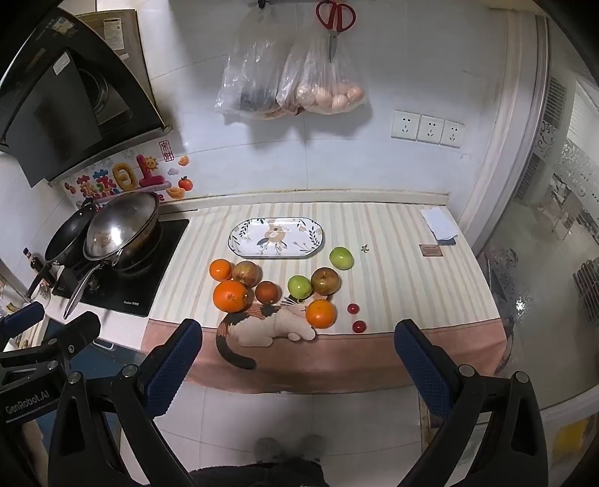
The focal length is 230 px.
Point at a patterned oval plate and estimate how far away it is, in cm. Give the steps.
Pixel: (257, 237)
Edge pixels: (228, 238), (322, 237)
Size in the image = sqrt((322 - 228)^2 + (238 - 237)^2) = 94 px
Physical size ≈ 28.1 cm
Depth = focal length * physical size / size in the image = 230 * 28.1 / 94 = 68.8 cm
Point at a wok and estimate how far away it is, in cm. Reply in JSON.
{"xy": [119, 229], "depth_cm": 52.6}
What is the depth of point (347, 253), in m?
0.586
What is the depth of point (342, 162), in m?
0.693
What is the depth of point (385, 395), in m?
1.007
